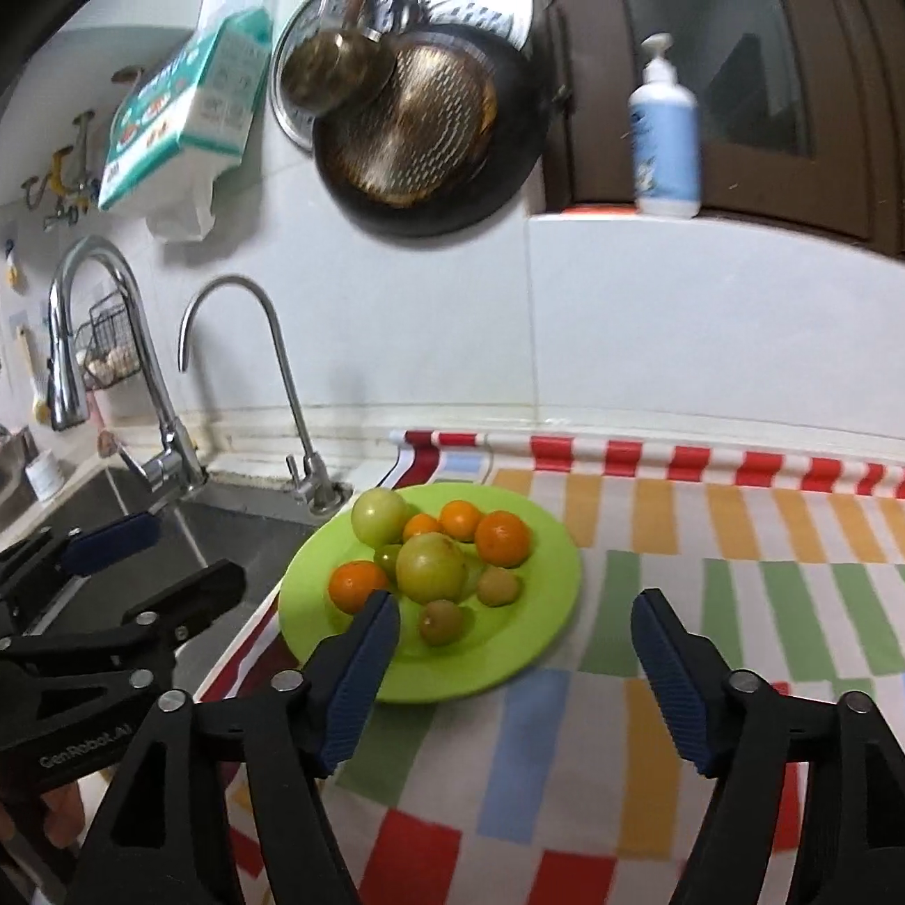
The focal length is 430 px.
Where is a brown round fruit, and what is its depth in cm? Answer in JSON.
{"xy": [499, 585], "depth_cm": 27.4}
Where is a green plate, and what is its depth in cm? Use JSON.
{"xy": [502, 639], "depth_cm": 24.8}
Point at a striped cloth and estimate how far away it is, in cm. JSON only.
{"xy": [549, 787], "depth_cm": 17.6}
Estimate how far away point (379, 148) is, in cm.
27.0
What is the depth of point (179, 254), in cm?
40.4
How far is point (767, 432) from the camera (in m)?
0.37
